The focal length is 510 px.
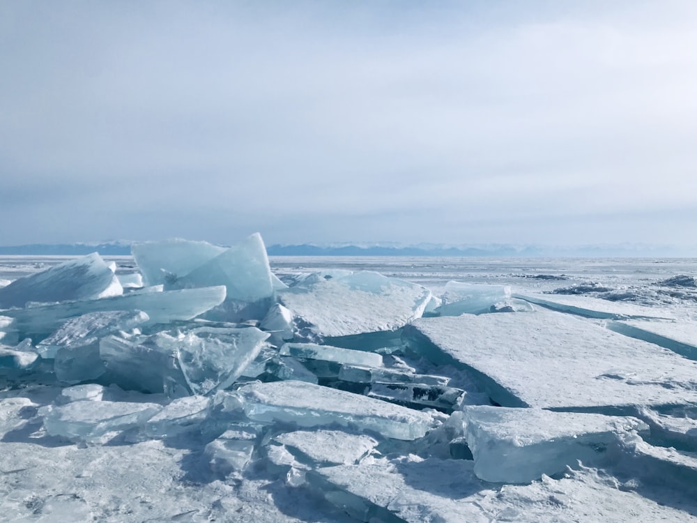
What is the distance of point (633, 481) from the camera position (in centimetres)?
158

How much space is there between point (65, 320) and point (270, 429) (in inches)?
79.6

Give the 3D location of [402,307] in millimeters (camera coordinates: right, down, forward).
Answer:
(420, 355, 3957)

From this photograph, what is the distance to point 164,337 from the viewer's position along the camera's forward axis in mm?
2713

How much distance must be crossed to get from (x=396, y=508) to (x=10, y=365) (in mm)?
2435

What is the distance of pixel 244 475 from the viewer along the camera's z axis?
168 centimetres

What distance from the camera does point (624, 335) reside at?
337 cm

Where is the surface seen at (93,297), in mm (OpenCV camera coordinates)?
(-1956, 275, 3898)

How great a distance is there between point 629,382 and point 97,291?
364cm

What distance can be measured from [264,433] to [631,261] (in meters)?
43.8

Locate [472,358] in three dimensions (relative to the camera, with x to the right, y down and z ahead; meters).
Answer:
(0.67, 0.53, 2.75)

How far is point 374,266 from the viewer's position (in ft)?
91.9

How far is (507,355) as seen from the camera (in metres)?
2.80

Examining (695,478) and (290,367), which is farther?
(290,367)

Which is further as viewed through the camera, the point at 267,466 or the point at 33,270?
the point at 33,270

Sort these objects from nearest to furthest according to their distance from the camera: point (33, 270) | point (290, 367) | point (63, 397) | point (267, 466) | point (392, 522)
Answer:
point (392, 522) < point (267, 466) < point (63, 397) < point (290, 367) < point (33, 270)

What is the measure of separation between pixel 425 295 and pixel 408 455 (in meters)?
2.61

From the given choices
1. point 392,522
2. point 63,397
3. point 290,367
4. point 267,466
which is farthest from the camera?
point 290,367

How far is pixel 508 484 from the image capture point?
154 cm

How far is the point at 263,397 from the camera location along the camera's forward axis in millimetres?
2145

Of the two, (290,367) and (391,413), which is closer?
(391,413)

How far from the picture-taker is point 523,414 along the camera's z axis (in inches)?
72.1

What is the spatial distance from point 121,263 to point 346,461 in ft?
97.8
